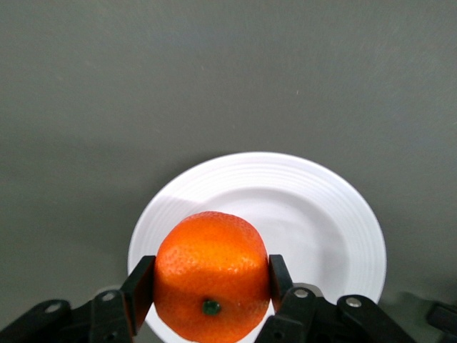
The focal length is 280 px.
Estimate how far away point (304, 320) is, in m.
0.093
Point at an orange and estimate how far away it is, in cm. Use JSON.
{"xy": [211, 286], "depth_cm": 13.0}
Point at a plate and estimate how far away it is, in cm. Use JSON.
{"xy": [311, 218], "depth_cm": 23.8}
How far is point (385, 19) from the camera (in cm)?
21.4
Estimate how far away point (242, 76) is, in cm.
22.7
